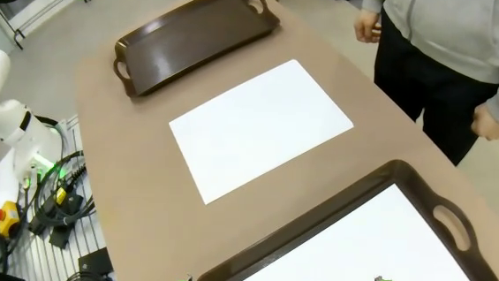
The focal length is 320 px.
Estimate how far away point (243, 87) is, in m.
0.629
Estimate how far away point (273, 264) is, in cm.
46.4
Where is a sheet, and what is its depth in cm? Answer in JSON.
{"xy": [260, 125], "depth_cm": 58.1}
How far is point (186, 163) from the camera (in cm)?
56.5
